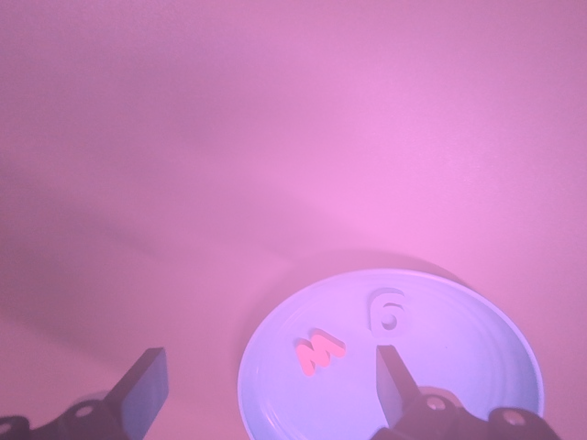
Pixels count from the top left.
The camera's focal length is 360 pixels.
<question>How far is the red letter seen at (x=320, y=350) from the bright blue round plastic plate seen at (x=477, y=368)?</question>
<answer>108 mm</answer>
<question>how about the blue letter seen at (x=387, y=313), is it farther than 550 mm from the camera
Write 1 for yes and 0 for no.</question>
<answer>0</answer>
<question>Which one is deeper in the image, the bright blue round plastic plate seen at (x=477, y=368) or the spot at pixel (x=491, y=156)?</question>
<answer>the bright blue round plastic plate seen at (x=477, y=368)</answer>
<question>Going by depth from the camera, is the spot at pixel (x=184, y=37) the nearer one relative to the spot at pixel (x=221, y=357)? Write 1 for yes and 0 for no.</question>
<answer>1</answer>
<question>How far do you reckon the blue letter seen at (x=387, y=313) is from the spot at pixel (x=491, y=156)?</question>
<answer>115 mm</answer>
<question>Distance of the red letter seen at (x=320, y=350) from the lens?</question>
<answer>245 mm</answer>
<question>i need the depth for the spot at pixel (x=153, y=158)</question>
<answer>233 mm</answer>
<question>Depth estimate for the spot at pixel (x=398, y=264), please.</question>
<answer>232 mm</answer>
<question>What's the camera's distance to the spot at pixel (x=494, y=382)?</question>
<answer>240 mm</answer>
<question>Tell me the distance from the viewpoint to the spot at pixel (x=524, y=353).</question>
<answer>215 mm</answer>
